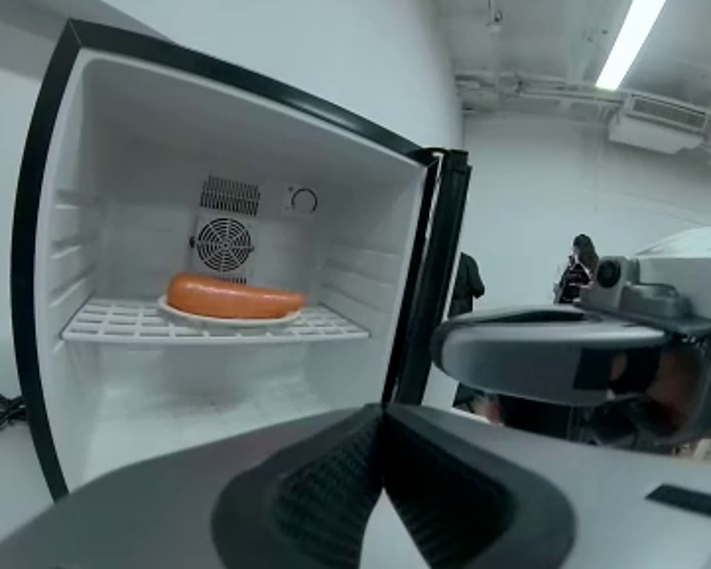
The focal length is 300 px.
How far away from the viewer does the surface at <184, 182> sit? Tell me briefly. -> Roughly 15.3 inches from the viewpoint.
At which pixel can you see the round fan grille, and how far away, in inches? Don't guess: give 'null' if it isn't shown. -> <223, 243>, 17.0 inches
